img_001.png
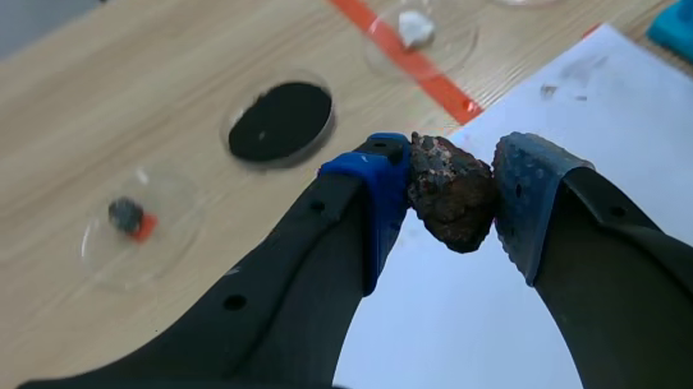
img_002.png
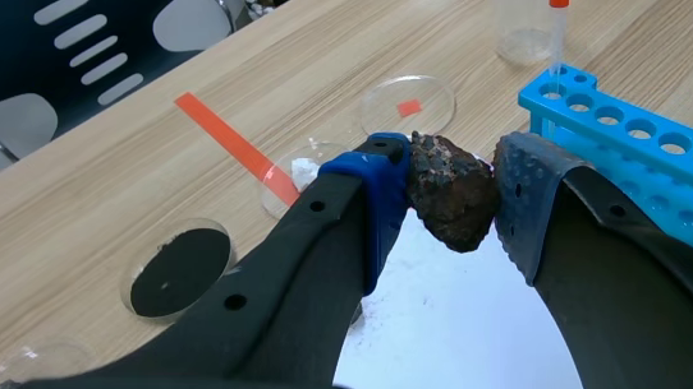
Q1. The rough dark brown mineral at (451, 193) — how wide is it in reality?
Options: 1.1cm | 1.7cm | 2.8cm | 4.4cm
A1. 2.8cm

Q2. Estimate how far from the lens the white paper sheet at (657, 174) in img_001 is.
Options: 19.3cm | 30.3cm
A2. 30.3cm

